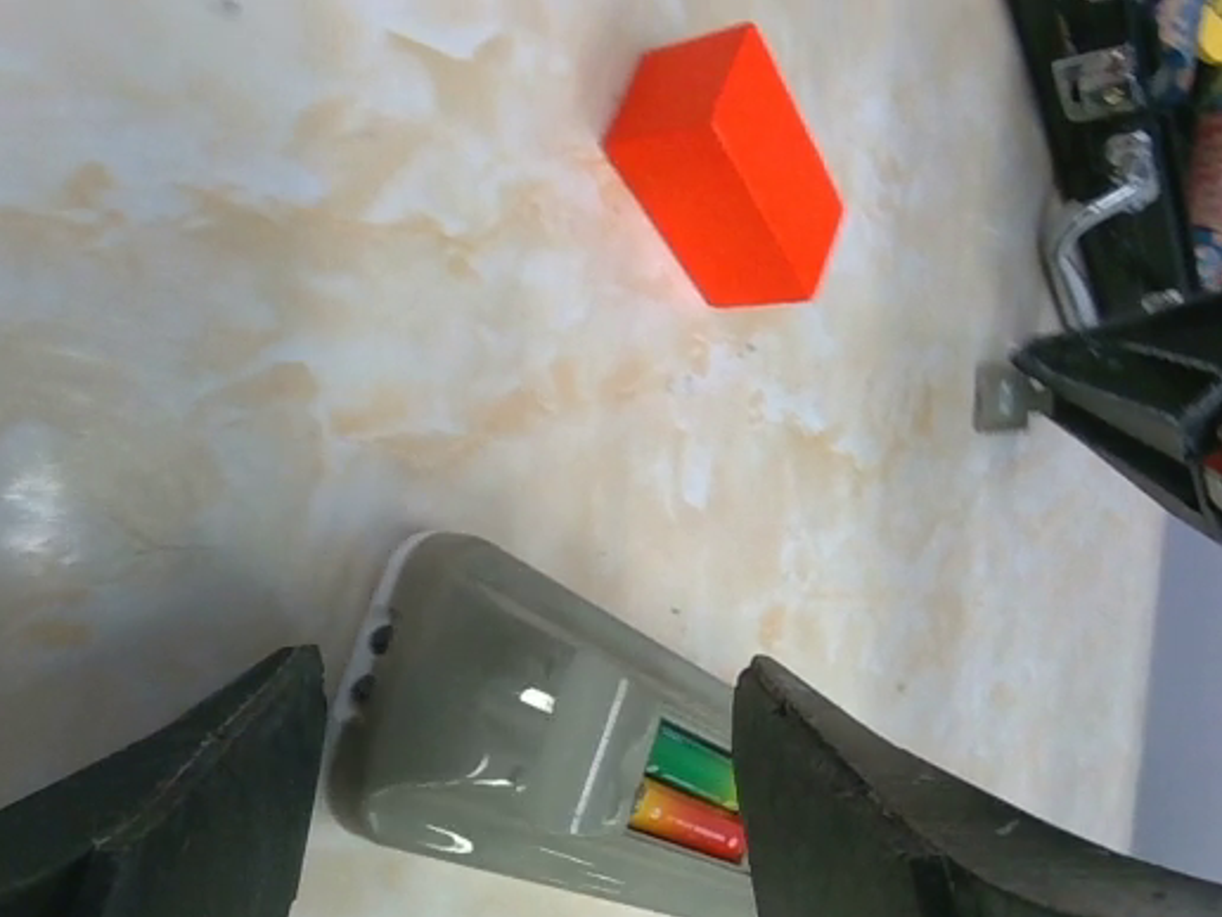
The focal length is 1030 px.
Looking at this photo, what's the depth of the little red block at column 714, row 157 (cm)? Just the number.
18.6
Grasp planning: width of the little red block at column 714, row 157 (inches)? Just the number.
1.4
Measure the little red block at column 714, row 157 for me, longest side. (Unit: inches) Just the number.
2.2
